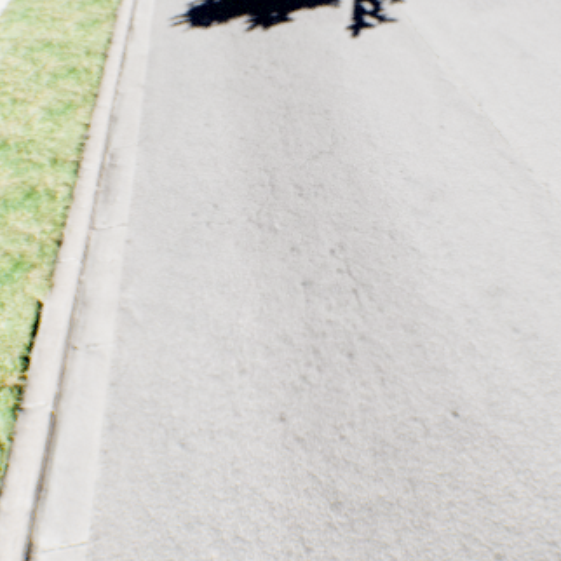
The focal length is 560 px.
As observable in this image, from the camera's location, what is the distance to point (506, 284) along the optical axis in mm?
4491

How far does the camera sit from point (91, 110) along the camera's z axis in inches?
257

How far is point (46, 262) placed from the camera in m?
4.85

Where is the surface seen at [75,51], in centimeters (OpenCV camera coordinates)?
(-292, -330, 770)

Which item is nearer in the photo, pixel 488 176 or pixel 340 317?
pixel 340 317

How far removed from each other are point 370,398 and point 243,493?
1.01m

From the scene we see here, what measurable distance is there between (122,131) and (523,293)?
4.64 m

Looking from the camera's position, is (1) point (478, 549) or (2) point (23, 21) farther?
(2) point (23, 21)

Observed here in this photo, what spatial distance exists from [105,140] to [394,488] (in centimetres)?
471

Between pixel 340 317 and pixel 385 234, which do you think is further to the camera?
pixel 385 234

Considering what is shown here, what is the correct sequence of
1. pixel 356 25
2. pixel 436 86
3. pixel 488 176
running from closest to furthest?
pixel 488 176, pixel 436 86, pixel 356 25

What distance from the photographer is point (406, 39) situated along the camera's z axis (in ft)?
25.2

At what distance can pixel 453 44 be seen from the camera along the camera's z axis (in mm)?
7496

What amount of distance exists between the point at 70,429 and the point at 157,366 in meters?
0.67

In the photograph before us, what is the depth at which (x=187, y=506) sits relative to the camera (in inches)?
140

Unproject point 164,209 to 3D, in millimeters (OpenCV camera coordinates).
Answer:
(-1108, -707, 5396)

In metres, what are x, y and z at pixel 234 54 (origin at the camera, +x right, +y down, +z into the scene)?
(-0.66, -3.24, 7.61)

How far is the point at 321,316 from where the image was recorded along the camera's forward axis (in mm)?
4413

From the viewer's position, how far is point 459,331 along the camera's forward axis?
166 inches

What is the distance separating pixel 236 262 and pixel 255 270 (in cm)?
20

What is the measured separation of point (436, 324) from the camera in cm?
428

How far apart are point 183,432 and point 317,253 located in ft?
6.02

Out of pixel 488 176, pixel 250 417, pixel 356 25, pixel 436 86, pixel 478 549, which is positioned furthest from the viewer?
pixel 356 25
